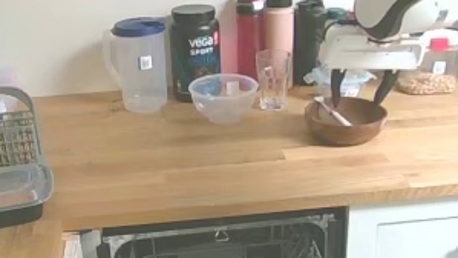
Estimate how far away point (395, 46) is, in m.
1.14
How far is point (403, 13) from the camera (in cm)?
92.6
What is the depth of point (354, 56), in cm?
113.9
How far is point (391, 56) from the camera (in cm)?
114.9
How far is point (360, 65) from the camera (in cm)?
115.3
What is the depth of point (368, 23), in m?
0.96
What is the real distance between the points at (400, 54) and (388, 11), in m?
0.25
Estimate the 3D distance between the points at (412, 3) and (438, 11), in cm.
8.8
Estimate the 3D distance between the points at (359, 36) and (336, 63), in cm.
6.7
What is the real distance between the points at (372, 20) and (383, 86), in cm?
28.1
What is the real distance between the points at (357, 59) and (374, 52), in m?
0.03
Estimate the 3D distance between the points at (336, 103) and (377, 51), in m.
0.14
